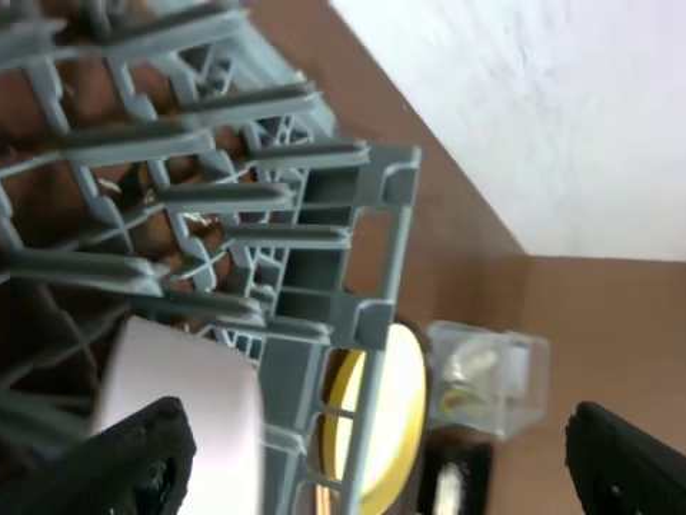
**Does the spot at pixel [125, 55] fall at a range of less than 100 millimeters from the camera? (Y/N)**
N.

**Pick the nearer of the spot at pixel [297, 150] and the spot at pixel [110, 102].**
When the spot at pixel [297, 150] and the spot at pixel [110, 102] are compared by distance to the camera, the closer is the spot at pixel [110, 102].

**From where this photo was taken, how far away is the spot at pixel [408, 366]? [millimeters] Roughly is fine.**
Looking through the camera, the spot at pixel [408, 366] is about 521 millimeters away.

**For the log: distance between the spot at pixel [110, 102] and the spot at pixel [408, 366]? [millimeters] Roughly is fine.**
Measured in 3D, the distance from the spot at pixel [110, 102] to the spot at pixel [408, 366] is 395 millimeters.

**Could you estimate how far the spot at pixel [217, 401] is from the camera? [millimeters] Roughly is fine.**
The spot at pixel [217, 401] is at a depth of 157 millimeters.

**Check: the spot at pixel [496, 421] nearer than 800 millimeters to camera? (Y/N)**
Y.

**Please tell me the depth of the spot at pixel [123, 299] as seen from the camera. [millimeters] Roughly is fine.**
The spot at pixel [123, 299] has a depth from the camera of 231 millimeters.

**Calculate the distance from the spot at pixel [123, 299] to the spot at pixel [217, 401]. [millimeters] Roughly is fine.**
The real-world distance between the spot at pixel [123, 299] and the spot at pixel [217, 401] is approximately 101 millimeters.

